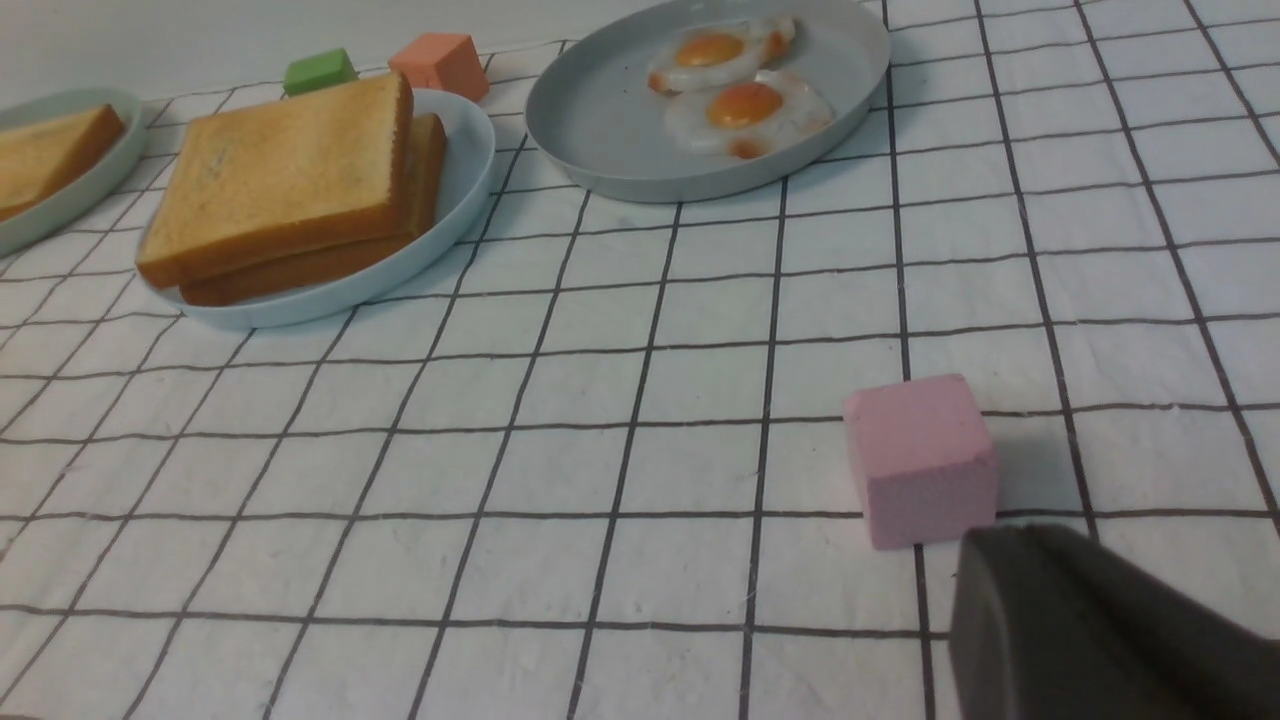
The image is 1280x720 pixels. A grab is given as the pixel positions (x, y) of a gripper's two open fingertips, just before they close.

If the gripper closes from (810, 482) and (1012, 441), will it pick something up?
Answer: Yes

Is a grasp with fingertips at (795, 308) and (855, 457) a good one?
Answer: No

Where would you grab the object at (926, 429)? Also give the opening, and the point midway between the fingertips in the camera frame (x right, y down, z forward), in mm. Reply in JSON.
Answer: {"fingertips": [[820, 498], [1016, 469]], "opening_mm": 58, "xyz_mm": [78, 32, 275]}

